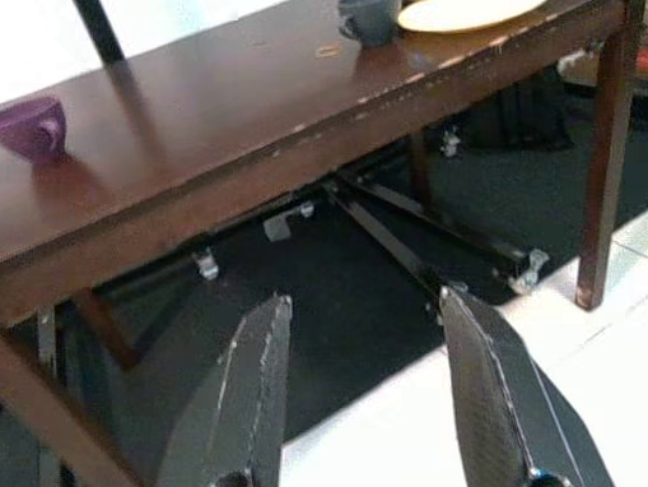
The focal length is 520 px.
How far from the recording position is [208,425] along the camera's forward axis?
7.4 cm

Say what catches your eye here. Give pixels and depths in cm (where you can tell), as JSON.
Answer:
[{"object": "dark wooden table", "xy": [231, 106]}, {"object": "purple cup", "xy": [31, 126], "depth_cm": 59.8}, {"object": "dark mug", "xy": [367, 14], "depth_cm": 67.3}]

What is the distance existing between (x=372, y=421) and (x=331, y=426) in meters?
0.077

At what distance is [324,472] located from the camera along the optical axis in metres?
0.897

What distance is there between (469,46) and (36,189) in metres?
0.514

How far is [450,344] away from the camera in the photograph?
0.104m

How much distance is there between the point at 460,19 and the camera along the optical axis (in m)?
0.678

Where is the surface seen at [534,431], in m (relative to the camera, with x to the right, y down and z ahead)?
(0.029, 0.026, 0.071)

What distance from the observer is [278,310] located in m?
0.102

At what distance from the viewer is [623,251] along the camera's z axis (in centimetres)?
117.9

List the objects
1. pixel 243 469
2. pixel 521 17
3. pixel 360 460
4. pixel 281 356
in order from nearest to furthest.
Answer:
1. pixel 243 469
2. pixel 281 356
3. pixel 521 17
4. pixel 360 460

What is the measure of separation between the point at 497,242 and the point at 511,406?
107.7cm

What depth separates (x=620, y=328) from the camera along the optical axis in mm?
1008

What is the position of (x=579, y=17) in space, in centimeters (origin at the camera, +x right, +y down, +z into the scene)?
(32.6, -28.8, 65.8)

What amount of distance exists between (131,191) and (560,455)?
1.573ft

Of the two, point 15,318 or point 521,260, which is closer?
point 15,318

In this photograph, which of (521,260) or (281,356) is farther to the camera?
(521,260)

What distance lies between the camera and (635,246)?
1184 millimetres
